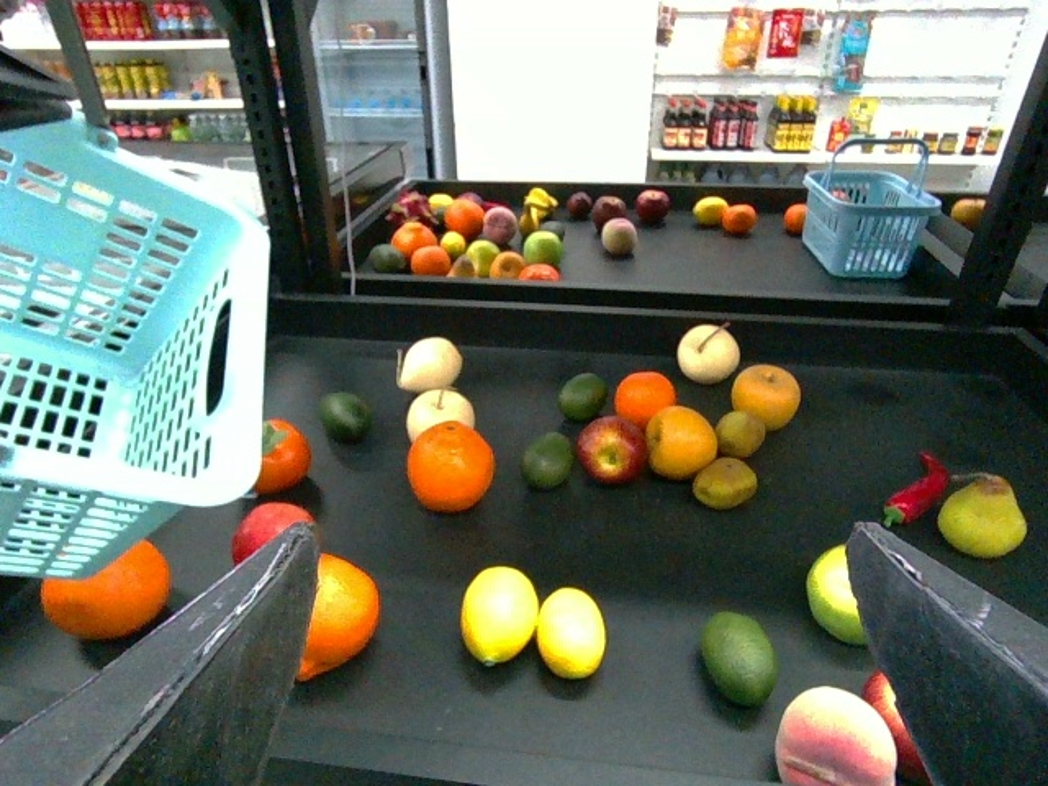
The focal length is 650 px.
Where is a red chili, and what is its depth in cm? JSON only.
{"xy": [916, 488], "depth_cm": 70.5}
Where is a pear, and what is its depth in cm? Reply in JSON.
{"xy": [983, 513], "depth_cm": 62.4}
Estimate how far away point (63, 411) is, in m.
0.54
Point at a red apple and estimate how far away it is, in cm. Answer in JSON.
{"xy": [609, 447], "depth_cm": 74.0}
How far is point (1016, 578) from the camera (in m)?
0.62
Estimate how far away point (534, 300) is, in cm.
113.7
